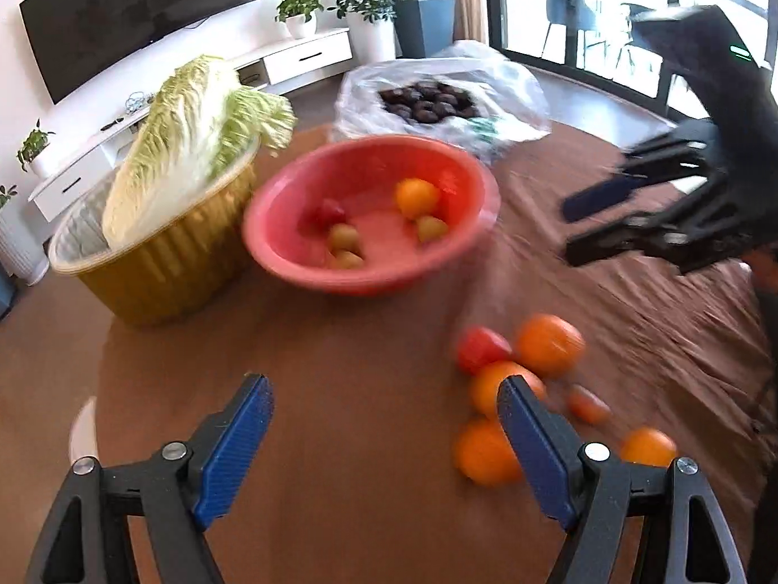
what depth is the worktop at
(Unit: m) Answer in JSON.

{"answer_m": 0.237}

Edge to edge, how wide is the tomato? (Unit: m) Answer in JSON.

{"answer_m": 0.032}

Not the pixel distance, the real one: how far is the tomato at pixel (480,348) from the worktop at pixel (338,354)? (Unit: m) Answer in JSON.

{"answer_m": 0.098}

